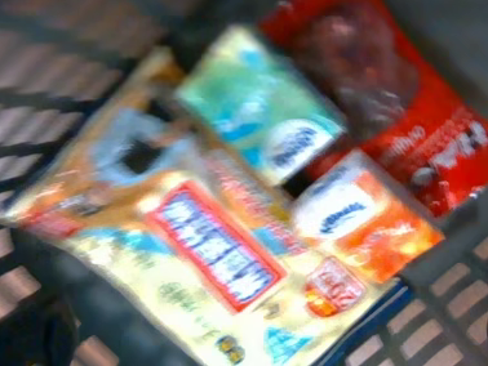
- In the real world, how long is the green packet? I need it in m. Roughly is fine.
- 0.08 m
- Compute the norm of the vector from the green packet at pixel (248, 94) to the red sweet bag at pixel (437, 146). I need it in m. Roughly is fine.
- 0.11 m
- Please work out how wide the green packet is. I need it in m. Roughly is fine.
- 0.05 m
